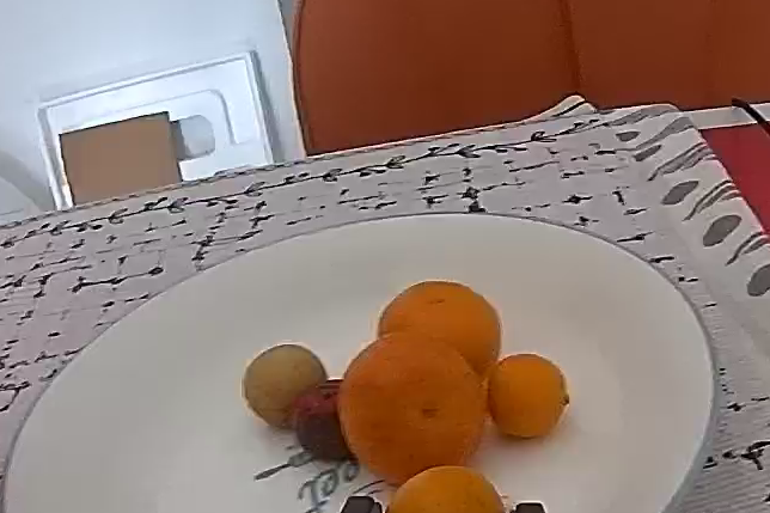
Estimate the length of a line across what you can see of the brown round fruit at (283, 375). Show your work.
True size ≈ 2.6 cm
Edge pixels: (255, 412), (305, 349)
Size in pixels = √((305 - 255)² + (412 - 349)²) = 80 px
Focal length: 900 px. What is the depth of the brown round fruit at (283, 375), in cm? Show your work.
Distance = focal length × true size / size in pixels = 900 × 2.6 / 80 = 29.2 cm
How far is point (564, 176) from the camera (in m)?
0.42
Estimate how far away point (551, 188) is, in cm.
41.0
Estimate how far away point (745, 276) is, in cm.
31.1
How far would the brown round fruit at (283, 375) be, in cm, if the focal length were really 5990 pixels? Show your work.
Distance = focal length × true size / size in pixels = 5990 × 2.6 / 80 = 194.7 cm
